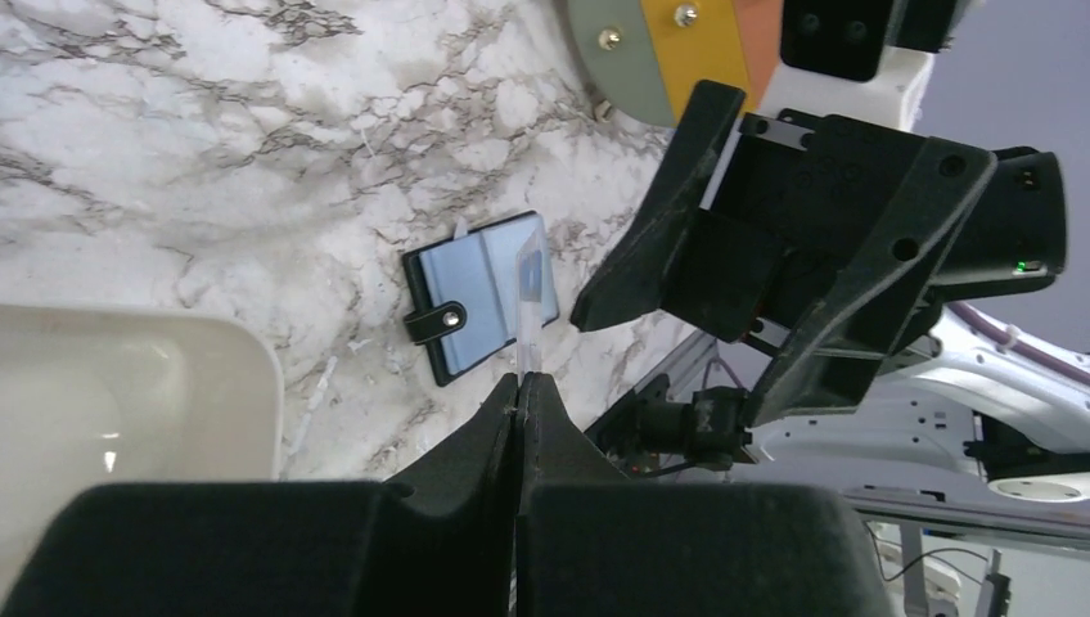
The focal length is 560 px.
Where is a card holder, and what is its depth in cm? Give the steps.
Position in the image: (459, 270)
Edge pixels: (461, 236), (500, 348)
Size in the image = sqrt((500 - 461)**2 + (348 - 236)**2) = 119 px
Actual size ~ 9.8 cm
Distance = focal length * actual size / size in the image = 560 * 9.8 / 119 = 46.1 cm
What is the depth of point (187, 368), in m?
0.28
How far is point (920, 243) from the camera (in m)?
0.18
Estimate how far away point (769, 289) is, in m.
0.24
